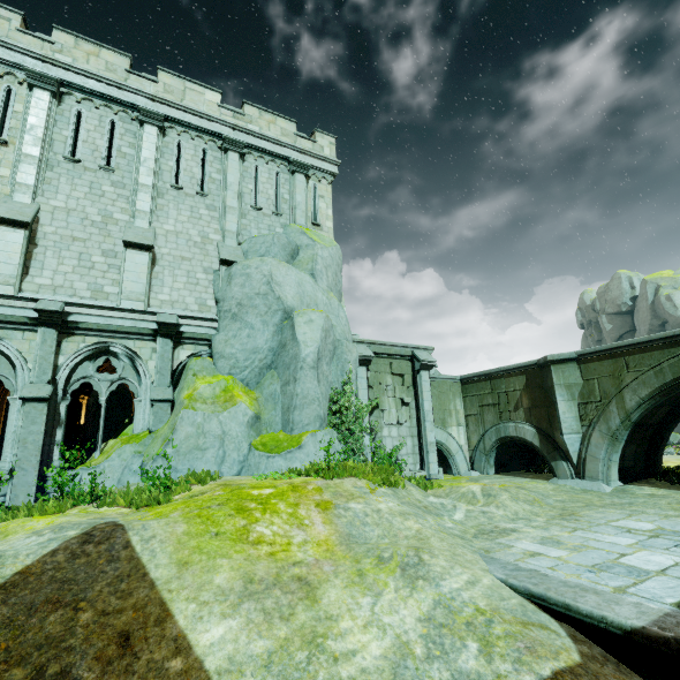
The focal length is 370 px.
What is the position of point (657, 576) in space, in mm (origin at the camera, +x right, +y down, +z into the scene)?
(4549, 3408, 5268)

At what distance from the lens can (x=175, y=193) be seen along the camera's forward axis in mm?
14616

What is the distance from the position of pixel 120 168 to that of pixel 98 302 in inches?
218

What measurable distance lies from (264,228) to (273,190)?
2107 mm

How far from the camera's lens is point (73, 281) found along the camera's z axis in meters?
11.8

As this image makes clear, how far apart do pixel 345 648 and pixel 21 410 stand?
10.7 metres

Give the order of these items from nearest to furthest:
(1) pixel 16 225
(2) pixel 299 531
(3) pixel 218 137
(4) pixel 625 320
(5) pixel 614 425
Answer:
(2) pixel 299 531 < (1) pixel 16 225 < (5) pixel 614 425 < (3) pixel 218 137 < (4) pixel 625 320

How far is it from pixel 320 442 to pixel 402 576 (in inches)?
222

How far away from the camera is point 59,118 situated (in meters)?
13.2

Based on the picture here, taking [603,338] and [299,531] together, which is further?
[603,338]

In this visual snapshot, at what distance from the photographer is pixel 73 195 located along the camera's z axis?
12712 millimetres

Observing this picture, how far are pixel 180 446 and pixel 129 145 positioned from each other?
1163cm

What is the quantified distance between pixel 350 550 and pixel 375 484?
2.96 m

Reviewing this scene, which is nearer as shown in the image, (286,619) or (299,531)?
(286,619)

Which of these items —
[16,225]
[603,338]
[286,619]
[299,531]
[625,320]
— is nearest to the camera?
[286,619]

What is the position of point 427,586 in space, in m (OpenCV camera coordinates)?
(1.20, 3.43, 5.06)

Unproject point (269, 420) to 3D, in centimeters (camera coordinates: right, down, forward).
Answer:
(-233, 264, 1195)

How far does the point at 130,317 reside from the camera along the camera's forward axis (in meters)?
12.1

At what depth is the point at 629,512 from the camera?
9.34 m

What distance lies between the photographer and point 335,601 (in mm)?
4757

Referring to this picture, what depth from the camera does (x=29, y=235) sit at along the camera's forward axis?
11518mm

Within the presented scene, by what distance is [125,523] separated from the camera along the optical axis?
19.6 feet

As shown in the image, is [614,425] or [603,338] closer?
[614,425]
